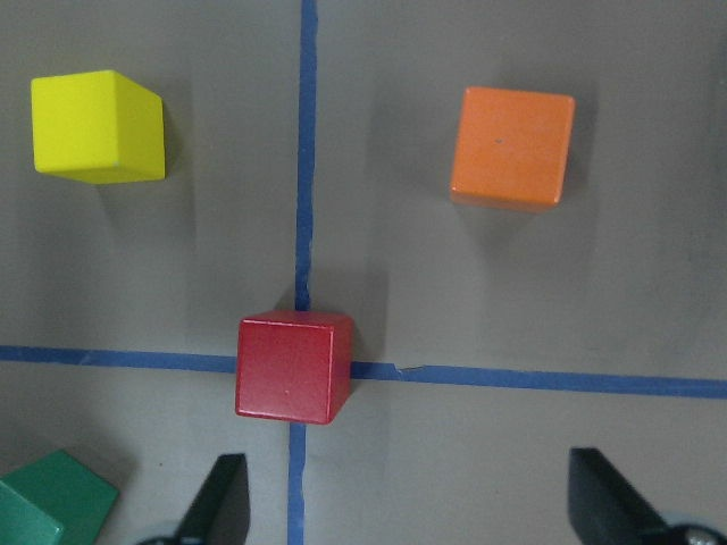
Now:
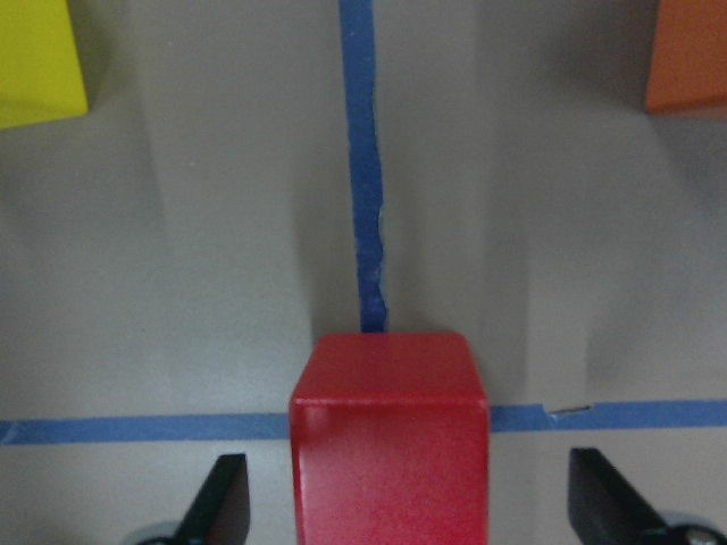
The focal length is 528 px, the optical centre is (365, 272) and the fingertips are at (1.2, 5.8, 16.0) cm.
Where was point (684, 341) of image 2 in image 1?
[475, 331]
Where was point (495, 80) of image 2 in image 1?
[375, 179]
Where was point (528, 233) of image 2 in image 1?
[390, 261]
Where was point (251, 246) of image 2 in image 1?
[239, 258]
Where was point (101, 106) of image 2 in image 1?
[172, 175]
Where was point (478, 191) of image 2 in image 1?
[364, 236]
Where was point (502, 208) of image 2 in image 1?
[376, 247]
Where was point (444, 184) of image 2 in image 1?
[346, 231]
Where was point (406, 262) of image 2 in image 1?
[322, 272]
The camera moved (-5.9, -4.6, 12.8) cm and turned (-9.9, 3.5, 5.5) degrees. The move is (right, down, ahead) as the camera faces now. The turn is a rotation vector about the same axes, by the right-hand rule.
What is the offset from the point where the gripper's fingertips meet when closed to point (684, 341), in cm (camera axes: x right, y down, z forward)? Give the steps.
Same point in image 1: (475, 331)
Lens distortion: small
With the camera's turn undone = (475, 331) rotated by (9.9, -3.5, -5.5) degrees = (442, 230)
Parallax in x = 442 − 684 = -242 px
Pixels from centre = 442 − 365 = 77 px
Depth = (focal length × move right − pixels from centre × move ahead) / parallax = (528 × (-5.9) − 77 × 12.8) / (-242) = (-3115.2 − 985.6) / (-242) = -4100.8 / (-242) = 16.9 cm
Right of the camera = (x − centre x) × depth / focal length = (684 − 365) × 16.9 / 528 = 10.2 cm
Down from the camera = (y − centre y) × depth / focal length = (341 − 272) × 16.9 / 528 = 2.2 cm
Offset = (right, down, depth) − fingertips = (10.2, 2.2, 16.9) − (1.2, 5.8, 16.0) = (9.0, -3.6, 0.9) cm
If I closed now, would that point be between the fingertips? no
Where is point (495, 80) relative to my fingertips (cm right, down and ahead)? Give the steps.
Same point in image 1: (375, 179)
Lens distortion: small
With the camera's turn undone = (375, 179) rotated by (9.9, -3.5, -5.5) degrees = (328, 82)
Parallax in x = 328 − 495 = -167 px
Pixels from centre = 328 − 365 = -37 px
Depth = (focal length × move right − pixels from centre × move ahead) / parallax = (528 × (-5.9) − (-37) × 12.8) / (-167) = (-3115.2 − (-473.6)) / (-167) = -2641.6 / (-167) = 15.8 cm
Right of the camera = (x − centre x) × depth / focal length = (495 − 365) × 15.8 / 528 = 3.9 cm
Down from the camera = (y − centre y) × depth / focal length = (80 − 272) × 15.8 / 528 = -5.7 cm
Offset = (right, down, depth) − fingertips = (3.9, -5.7, 15.8) − (1.2, 5.8, 16.0) = (2.7, -11.5, -0.2) cm
If I closed now, would that point be between the fingertips? no
